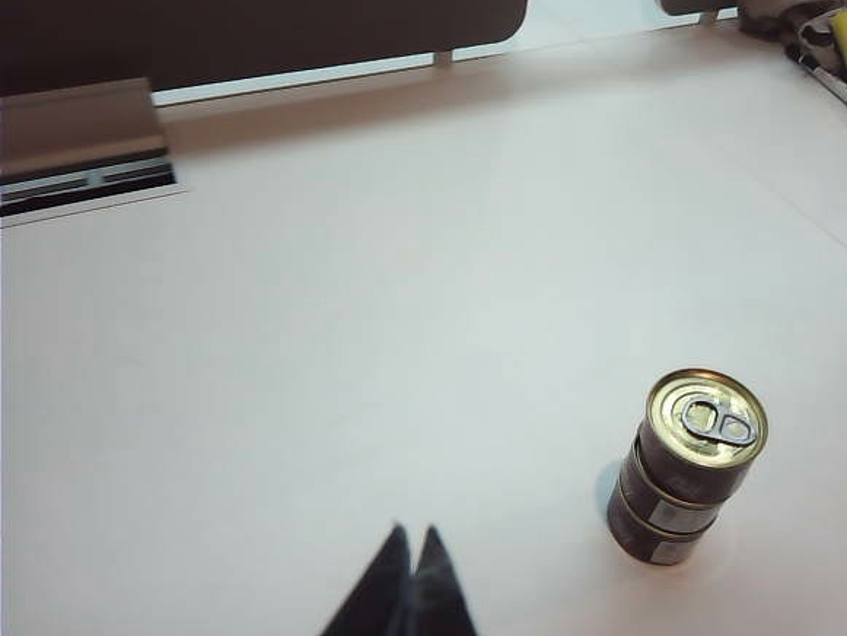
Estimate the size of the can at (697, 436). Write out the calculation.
True size ≈ 6.3 cm
Endpoints: (669, 493), (728, 376)
Size in pixels = √((728 - 669)² + (493 - 376)²) = 131 px
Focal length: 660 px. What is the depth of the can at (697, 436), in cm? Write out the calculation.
Distance from the camera = focal length · true size / size in pixels = 660 · 6.3 / 131 = 31.7 cm
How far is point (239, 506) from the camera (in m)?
0.37
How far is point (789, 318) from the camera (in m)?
0.51
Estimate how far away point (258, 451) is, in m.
0.40
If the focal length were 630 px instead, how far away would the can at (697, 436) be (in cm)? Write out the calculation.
Distance from the camera = focal length · true size / size in pixels = 630 · 6.3 / 131 = 30.3 cm
